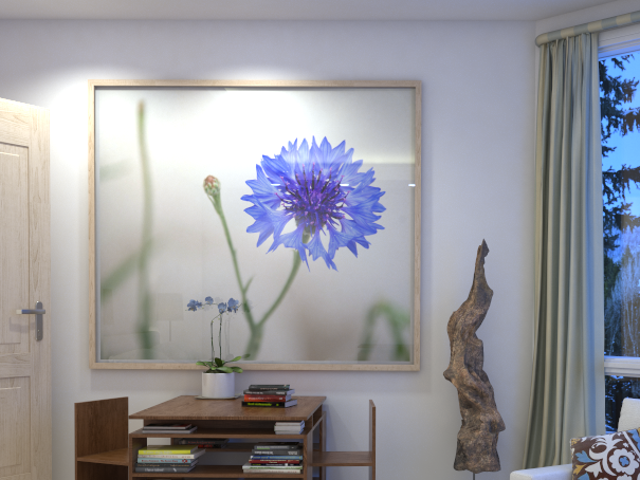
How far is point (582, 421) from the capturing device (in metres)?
4.36

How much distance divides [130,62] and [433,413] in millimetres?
2350

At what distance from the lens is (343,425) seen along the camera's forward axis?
186 inches

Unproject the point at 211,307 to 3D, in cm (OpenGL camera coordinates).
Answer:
(-55, -34, -482)

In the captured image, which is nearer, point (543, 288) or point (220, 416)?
point (220, 416)

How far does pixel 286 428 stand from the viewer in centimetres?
386

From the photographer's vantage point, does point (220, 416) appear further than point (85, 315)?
No

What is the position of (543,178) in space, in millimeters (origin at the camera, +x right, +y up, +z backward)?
(1099, 306, -4594)

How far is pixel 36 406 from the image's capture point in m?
4.65

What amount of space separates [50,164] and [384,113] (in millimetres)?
1717

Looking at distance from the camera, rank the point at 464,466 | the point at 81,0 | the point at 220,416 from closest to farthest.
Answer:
the point at 220,416, the point at 464,466, the point at 81,0

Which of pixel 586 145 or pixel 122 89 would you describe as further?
pixel 122 89

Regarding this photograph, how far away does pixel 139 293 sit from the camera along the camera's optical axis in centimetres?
486

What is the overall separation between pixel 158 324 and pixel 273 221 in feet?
2.58

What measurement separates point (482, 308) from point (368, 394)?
0.75 metres

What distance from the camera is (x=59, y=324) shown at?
16.1ft

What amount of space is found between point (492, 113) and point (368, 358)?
4.56 feet

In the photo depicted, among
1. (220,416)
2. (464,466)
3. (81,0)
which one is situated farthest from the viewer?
(81,0)

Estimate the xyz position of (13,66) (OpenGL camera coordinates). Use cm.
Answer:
(-154, 87, -501)

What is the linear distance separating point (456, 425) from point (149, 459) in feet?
5.23

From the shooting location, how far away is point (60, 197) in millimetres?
4946

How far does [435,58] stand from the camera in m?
4.81

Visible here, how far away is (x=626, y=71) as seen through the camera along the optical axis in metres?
4.45
